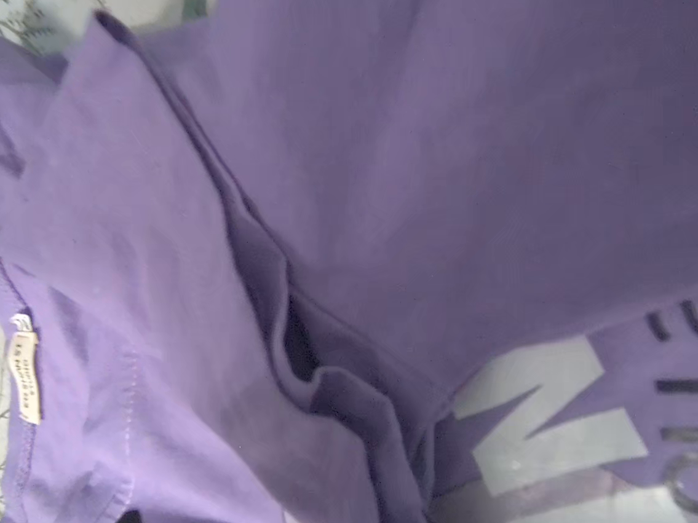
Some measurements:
Question: What depth would a depth sensor at the camera report for the point at x=121, y=476?
Answer: Estimated at 0.136m.

Question: I want the one farther from the camera, the point at x=26, y=187 or the point at x=438, y=60.
Answer: The point at x=26, y=187.

Question: How far is it from the point at x=121, y=476 over to the point at x=462, y=330?
Answer: They're about 0.130m apart.

Question: How far off is the point at x=529, y=448 from whoever took this picture?
Answer: Close to 0.105m.

Question: How much distance separates the camera from the point at x=184, y=449?
Answer: Approximately 0.126m.

